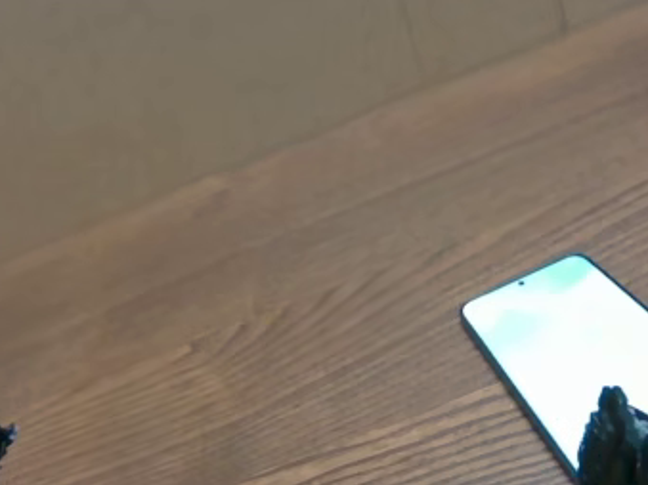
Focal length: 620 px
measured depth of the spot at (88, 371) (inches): 16.8
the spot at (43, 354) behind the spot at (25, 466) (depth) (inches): 3.8
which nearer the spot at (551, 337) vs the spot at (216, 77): spot at (551, 337)
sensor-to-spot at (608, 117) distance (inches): 18.1
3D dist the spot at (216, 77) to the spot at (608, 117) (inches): 13.4
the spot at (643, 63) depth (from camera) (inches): 19.9
